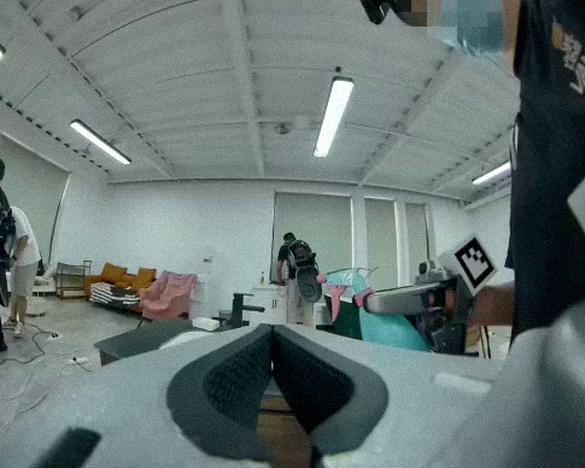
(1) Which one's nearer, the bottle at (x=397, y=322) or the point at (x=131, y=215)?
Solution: The bottle at (x=397, y=322)
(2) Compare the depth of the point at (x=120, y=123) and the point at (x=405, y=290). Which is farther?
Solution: The point at (x=120, y=123)
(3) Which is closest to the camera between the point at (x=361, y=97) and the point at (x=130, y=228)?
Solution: The point at (x=361, y=97)
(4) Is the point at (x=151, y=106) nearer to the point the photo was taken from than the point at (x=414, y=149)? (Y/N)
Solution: Y
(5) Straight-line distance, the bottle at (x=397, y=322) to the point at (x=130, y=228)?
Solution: About 4.76 meters
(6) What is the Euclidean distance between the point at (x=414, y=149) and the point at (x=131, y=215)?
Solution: About 5.76 meters
